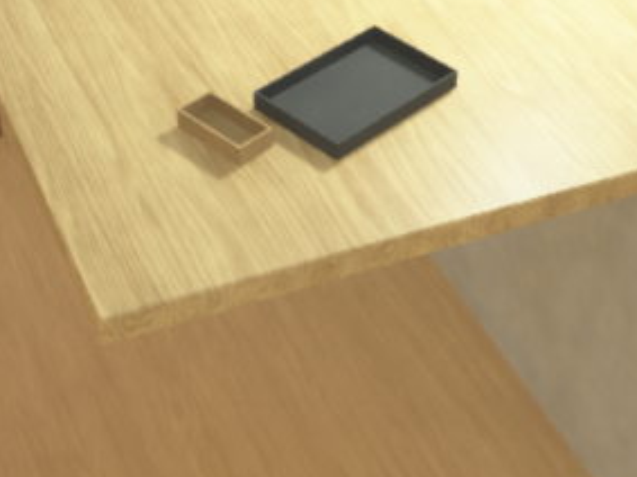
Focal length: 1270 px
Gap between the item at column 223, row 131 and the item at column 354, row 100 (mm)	26 mm
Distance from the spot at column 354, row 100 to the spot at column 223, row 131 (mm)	127 mm
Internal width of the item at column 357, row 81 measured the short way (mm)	101 mm
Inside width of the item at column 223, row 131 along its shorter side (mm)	35 mm
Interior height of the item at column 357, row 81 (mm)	16 mm
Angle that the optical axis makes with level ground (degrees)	42 deg
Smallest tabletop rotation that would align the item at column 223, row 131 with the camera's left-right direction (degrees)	43 deg
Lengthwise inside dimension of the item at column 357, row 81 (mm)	156 mm
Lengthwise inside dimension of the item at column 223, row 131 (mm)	73 mm
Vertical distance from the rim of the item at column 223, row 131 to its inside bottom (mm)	17 mm
